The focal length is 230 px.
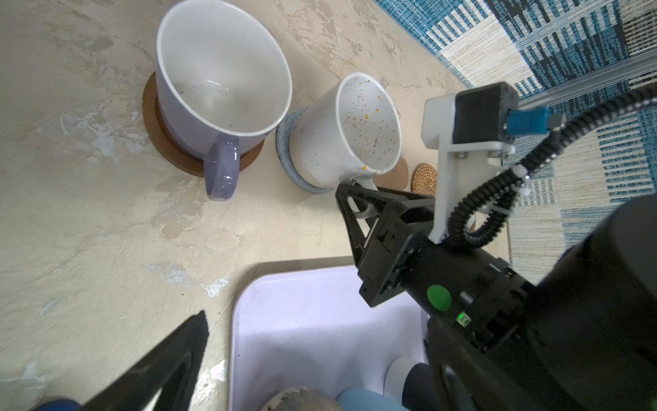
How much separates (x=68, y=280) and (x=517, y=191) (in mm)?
291

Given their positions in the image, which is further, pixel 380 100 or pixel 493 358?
pixel 380 100

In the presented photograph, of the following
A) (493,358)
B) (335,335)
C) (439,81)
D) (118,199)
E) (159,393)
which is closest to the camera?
(159,393)

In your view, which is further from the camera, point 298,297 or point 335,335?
point 335,335

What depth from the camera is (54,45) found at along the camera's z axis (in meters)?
0.17

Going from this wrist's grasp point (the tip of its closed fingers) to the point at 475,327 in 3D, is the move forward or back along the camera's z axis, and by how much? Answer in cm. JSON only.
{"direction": "forward", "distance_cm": 3.4}

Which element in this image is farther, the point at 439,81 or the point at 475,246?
the point at 439,81

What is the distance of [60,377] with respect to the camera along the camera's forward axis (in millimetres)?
156

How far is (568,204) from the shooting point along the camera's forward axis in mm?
591

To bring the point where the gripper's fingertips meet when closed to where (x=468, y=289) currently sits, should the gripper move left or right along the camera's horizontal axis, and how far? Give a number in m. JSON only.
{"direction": "right", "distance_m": 0.090}

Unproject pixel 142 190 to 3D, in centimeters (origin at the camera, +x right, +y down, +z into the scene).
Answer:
(-14.6, -0.6, 19.4)

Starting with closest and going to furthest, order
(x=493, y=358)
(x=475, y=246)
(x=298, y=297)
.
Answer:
(x=493, y=358) < (x=475, y=246) < (x=298, y=297)

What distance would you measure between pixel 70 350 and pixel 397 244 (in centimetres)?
23.5

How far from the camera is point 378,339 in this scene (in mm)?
316

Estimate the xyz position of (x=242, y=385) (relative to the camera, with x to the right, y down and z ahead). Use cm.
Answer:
(-6.8, 16.3, 21.5)

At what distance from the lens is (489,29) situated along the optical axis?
500mm

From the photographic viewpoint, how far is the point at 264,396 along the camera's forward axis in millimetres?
224

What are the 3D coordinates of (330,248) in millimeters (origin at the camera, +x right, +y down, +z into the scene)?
(19, 60, 294)

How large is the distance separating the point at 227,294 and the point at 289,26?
313mm

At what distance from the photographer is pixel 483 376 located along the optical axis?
2.51 inches

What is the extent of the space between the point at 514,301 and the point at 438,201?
6.2 centimetres

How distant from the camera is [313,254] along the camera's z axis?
27.9cm

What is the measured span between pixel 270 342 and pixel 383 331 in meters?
0.17

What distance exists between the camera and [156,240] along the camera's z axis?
0.641 ft

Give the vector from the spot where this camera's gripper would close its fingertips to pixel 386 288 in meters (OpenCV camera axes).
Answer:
(0.050, 0.008, 0.067)

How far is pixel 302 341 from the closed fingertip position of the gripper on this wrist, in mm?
188

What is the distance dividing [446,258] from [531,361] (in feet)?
0.18
